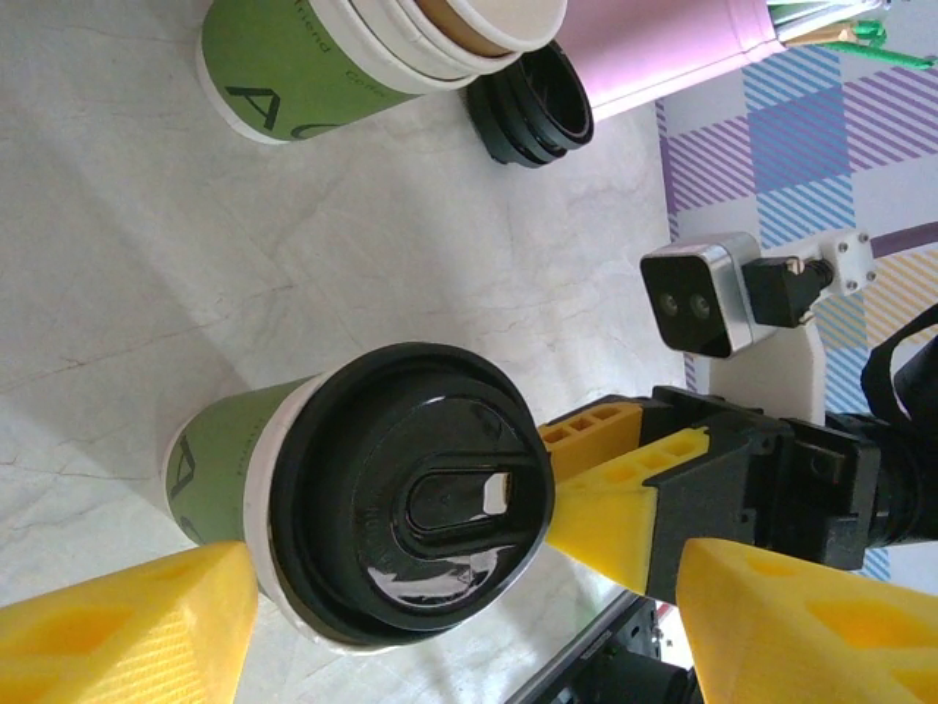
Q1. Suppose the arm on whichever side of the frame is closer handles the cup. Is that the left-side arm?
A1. yes

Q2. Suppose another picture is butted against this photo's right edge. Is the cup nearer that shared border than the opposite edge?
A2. no

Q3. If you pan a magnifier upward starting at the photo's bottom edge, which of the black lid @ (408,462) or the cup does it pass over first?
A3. the black lid

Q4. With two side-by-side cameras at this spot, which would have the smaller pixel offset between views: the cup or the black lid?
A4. the cup

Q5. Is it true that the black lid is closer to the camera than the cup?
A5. yes

